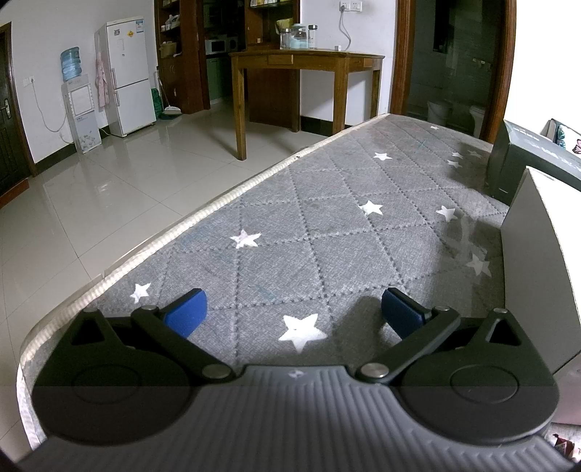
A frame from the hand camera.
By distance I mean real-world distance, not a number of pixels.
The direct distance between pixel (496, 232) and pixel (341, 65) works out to 1.20 meters.
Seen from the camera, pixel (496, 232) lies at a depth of 0.20 meters.
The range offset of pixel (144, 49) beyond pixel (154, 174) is 0.44 meters.
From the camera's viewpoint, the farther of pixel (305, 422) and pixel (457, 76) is pixel (457, 76).
